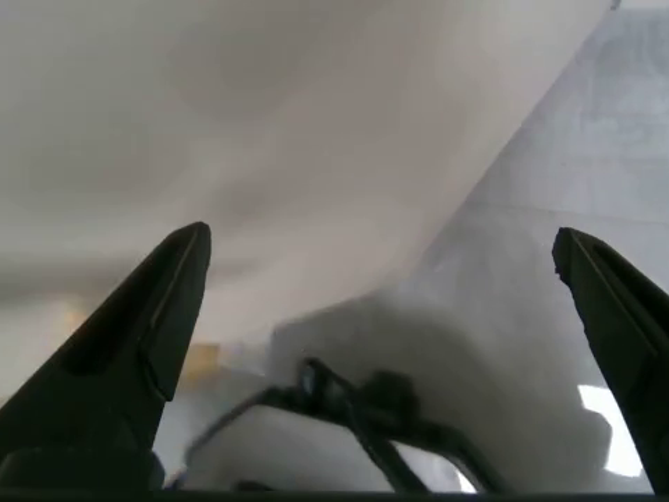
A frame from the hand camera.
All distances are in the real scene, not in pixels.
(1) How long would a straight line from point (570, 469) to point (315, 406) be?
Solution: Best guess: 38.6 cm.
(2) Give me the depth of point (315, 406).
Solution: 52.1 cm.
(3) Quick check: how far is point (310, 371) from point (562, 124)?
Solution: Roughly 45.4 cm.
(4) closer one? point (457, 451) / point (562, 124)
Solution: Point (457, 451).
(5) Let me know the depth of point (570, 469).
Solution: Roughly 62.1 cm from the viewpoint.
